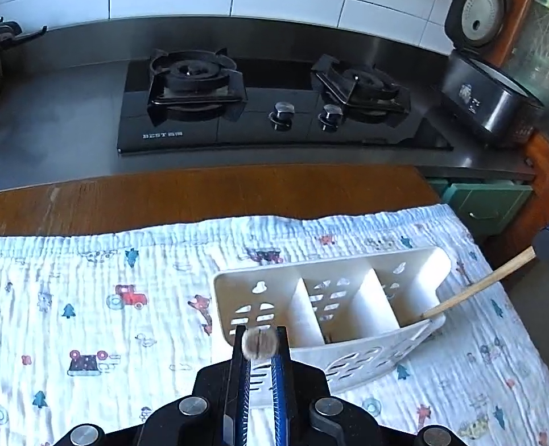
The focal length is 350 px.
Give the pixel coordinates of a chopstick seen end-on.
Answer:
[259, 342]

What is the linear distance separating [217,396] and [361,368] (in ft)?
0.731

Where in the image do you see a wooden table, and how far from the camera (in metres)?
(195, 194), 0.482 metres

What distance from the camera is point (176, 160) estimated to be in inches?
21.63

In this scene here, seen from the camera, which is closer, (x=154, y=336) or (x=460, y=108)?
(x=154, y=336)

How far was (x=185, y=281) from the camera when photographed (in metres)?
0.377

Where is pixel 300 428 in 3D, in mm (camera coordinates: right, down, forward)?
(6, 46, 69)

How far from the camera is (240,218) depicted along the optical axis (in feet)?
1.452

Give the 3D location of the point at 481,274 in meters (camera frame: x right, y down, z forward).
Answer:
(0.321, 0.074, 0.472)

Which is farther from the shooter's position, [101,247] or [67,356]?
[101,247]

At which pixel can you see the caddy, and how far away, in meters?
[332,305], 0.296 meters

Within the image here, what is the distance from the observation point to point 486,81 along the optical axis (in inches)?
30.22

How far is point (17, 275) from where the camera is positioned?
0.335m

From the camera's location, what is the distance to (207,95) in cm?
68.0

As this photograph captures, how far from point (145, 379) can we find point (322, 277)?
0.632 feet

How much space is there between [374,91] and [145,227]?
0.650 meters

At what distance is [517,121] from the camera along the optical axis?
780mm

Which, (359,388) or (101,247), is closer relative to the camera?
(359,388)

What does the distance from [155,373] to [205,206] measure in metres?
0.237

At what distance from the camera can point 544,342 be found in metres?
1.187
